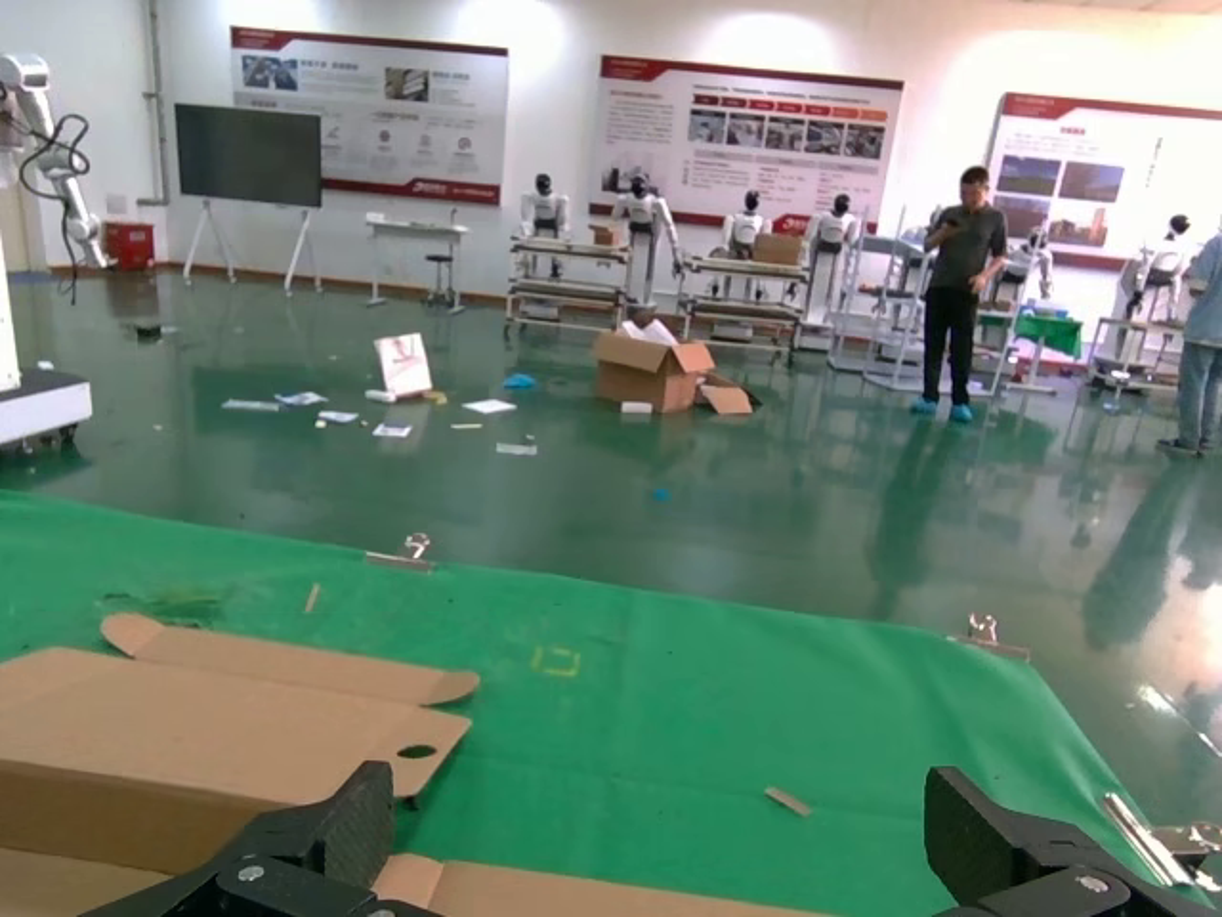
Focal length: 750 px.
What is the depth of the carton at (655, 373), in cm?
435.9
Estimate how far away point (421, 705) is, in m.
0.561
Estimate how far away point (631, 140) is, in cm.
520.2
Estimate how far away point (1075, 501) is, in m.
3.223
